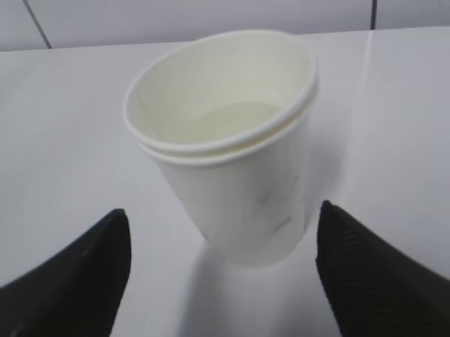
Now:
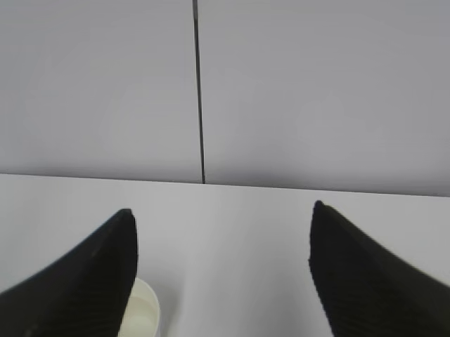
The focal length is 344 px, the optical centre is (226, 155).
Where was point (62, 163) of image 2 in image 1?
[172, 27]
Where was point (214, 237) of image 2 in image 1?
[398, 85]
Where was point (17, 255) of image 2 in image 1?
[105, 110]
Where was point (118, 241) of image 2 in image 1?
on the gripper
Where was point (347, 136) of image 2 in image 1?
out of view
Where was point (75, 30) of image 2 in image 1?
out of view
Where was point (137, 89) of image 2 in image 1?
out of view
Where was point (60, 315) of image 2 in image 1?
on the gripper
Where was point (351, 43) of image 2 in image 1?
out of view
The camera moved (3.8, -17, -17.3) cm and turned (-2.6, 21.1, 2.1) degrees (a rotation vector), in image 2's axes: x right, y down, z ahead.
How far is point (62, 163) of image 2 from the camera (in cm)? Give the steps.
Same point in image 1: (172, 27)
Lens distortion: small
Corrected for the turn = (172, 27) rotated by (2.6, -21.1, -2.1) degrees = (18, -7)
Shift in y = -7 - 163 = -170 px
Pixels from centre = -7 - 155 = -162 px
Depth = (focal length * move down - pixels from centre * move ahead) / shift = (344 * (-17) - (-162) * (-17.3)) / (-170) = (-5848 - 2802.6) / (-170) = -8650.6 / (-170) = 50.9 cm
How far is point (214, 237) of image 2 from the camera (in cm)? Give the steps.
Same point in image 1: (398, 85)
Lens distortion: small
Corrected for the turn = (398, 85) rotated by (2.6, -21.1, -2.1) degrees = (257, 73)
Shift in y = 73 - 237 = -164 px
Pixels from centre = 73 - 155 = -82 px
Depth = (focal length * move down - pixels from centre * move ahead) / shift = (344 * (-17) - (-82) * (-17.3)) / (-164) = (-5848 - 1418.6) / (-164) = -7266.6 / (-164) = 44.3 cm
